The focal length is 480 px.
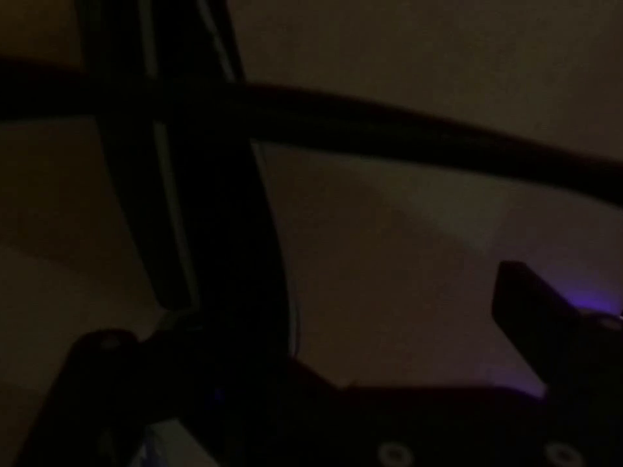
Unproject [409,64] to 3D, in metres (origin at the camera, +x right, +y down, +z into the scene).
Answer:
(0.057, -0.100, 0.287)

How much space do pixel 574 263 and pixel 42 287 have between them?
0.370 m

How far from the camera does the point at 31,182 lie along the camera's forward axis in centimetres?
23.1

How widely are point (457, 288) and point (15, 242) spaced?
28.1 centimetres

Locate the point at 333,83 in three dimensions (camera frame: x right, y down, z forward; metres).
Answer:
(0.012, -0.085, 0.273)

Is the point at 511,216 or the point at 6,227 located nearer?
the point at 6,227

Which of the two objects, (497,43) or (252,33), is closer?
(252,33)

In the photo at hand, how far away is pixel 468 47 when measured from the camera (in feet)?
0.977

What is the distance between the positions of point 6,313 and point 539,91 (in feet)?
1.147

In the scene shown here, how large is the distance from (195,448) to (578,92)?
348 millimetres

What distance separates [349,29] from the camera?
0.268 metres

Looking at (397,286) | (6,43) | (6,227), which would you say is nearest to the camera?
(6,43)

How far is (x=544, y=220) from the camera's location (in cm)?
35.8

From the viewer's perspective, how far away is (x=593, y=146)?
35.4 centimetres

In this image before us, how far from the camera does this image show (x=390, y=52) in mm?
281

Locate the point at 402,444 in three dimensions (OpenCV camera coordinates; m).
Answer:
(0.013, 0.032, 0.072)

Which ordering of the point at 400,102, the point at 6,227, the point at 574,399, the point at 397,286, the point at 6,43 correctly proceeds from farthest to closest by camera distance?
the point at 397,286
the point at 400,102
the point at 6,227
the point at 6,43
the point at 574,399

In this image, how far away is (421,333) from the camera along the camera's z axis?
346 mm

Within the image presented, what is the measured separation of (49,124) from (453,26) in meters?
0.233

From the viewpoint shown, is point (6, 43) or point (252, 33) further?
point (252, 33)

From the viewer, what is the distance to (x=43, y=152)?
22.9 centimetres

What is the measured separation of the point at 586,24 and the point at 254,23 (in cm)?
22.2

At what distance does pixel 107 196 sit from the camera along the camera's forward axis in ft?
0.805
